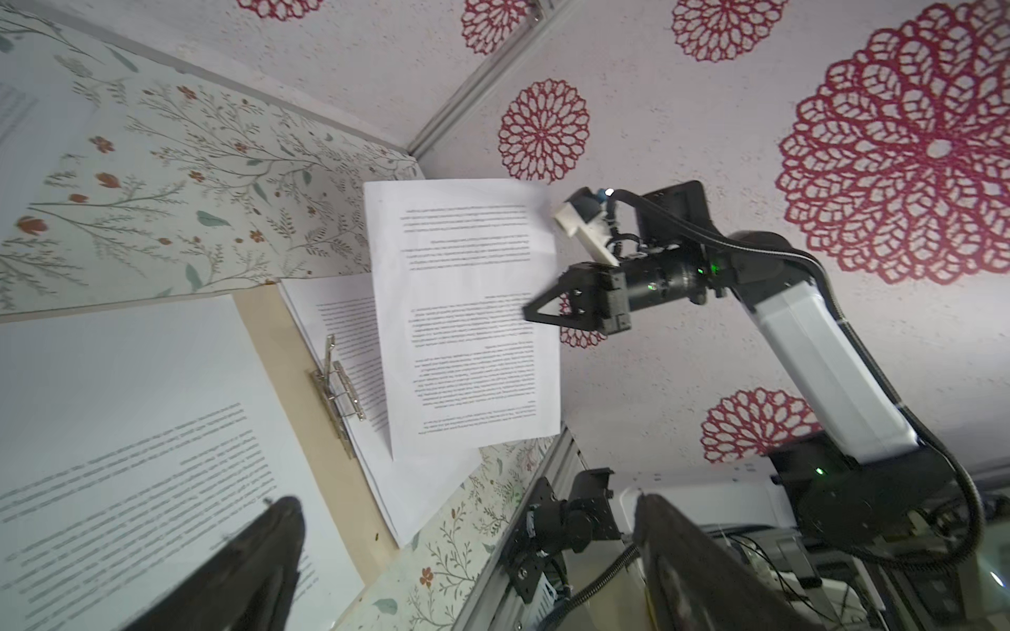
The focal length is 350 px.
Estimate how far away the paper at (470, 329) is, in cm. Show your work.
Actual span ≈ 29.5 cm
Endpoints: (455, 180), (483, 444)
Span in pixels = √((483 − 455)² + (444 − 180)²) = 265 px
Depth = focal length × actual span / span in pixels = 350 × 29.5 / 265 = 39.0 cm
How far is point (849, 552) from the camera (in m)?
0.360
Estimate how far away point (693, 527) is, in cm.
7.7
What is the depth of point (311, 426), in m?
0.367
